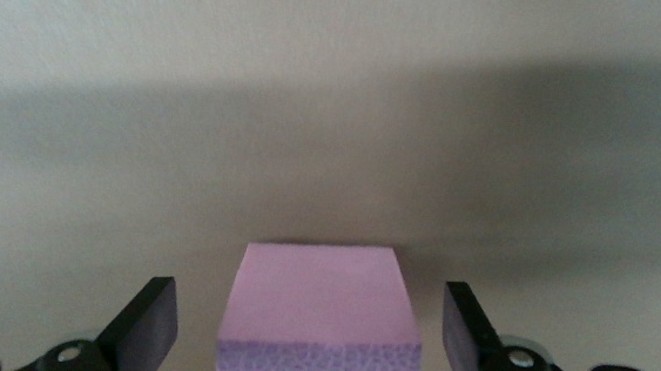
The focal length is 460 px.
Question: Depth reading at the pink block, in metres? Answer in a sentence.
Answer: The pink block sits about 0.131 m away.

Question: Work out how far left or right the pink block is from the claw. Measure in metres. Answer in a sentence.
Answer: It comes to 0.004 m right.

